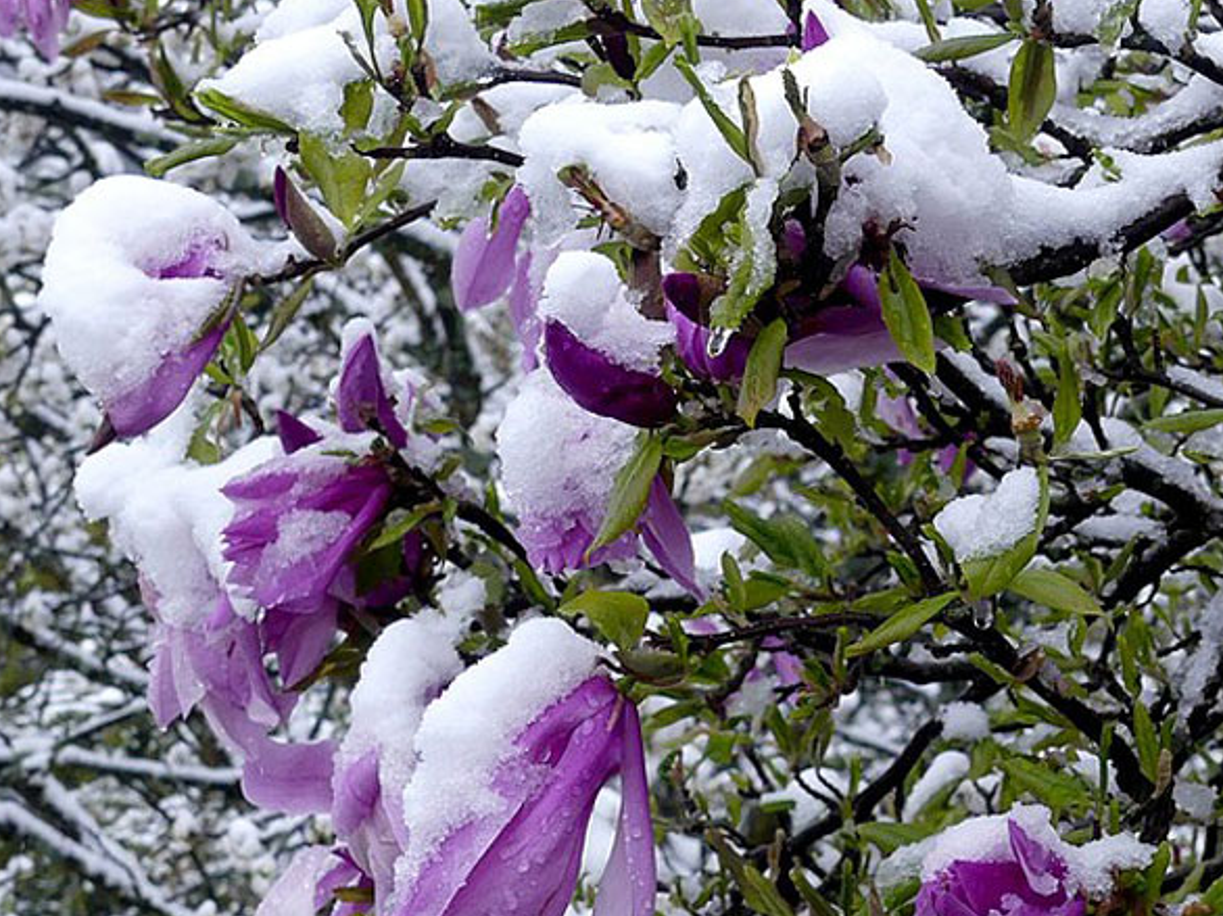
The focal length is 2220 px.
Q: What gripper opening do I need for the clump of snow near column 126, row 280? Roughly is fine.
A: approximately 5 centimetres
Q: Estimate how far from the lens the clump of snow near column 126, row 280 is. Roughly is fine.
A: approximately 61 centimetres
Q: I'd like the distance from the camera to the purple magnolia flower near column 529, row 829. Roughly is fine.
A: approximately 54 centimetres
